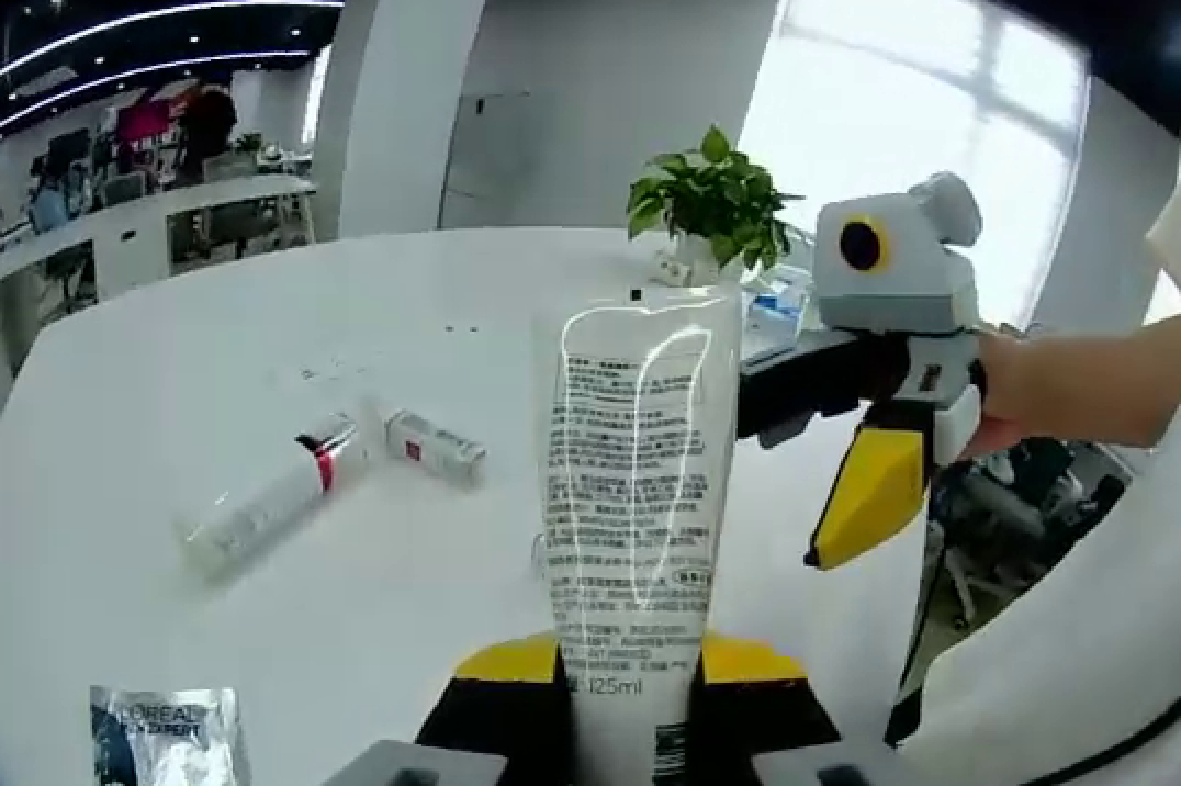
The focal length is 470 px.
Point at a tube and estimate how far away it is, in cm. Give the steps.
Location: (637, 442)
Edges: (547, 567), (710, 583)
Size in the image = √((710 − 547)² + (583 − 567)²) = 164 px
Real size ≈ 3.5 cm
Distance from the camera = focal length × real size / size in the image = 470 × 3.5 / 164 = 10.0 cm
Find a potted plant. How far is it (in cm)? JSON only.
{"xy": [716, 200], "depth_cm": 86.4}
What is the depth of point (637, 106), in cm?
225.3
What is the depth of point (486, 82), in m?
2.653
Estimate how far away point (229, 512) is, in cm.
21.4
